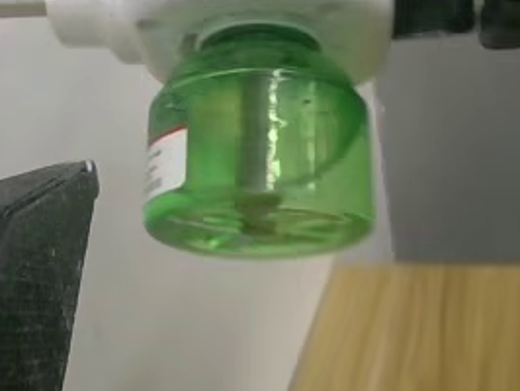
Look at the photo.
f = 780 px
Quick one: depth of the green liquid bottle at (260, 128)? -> The image puts the green liquid bottle at (260, 128) at a depth of 11.5 centimetres.
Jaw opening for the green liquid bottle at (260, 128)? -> To fit around the green liquid bottle at (260, 128), the fingers should spread 3.5 centimetres.
